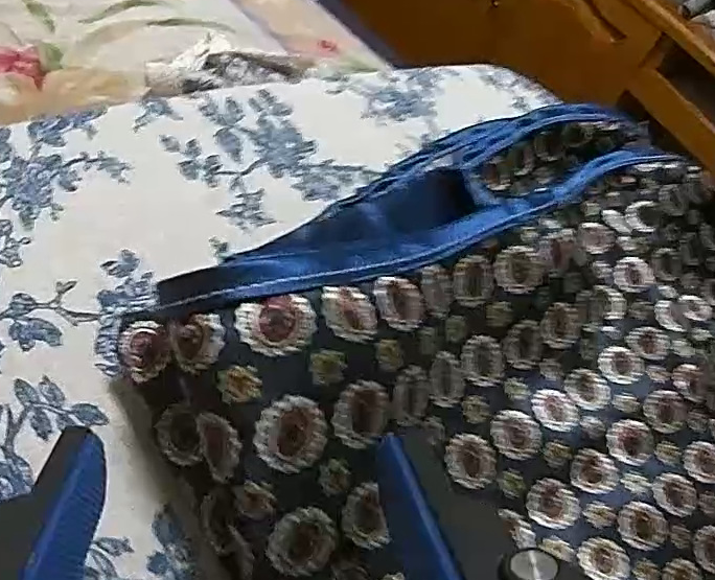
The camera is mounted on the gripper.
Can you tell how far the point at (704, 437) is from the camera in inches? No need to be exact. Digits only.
8
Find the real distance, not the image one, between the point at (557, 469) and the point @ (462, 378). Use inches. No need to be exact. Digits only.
2
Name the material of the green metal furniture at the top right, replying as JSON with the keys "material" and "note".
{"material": "wood", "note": "The furniture at the top right looks like brown wood, not green metal."}
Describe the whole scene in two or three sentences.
A dark fabric item covered in round, pale flower-like motifs and edged with shiny blue trim lies on white cloth with a blue leafy print. Two black and blue gripper fingers reach in from the bottom of the view. Behind them are another floral fabric and some brown wooden furniture.
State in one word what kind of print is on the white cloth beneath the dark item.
Floral
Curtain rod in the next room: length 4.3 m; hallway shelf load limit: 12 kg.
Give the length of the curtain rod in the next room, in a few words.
4.3 m
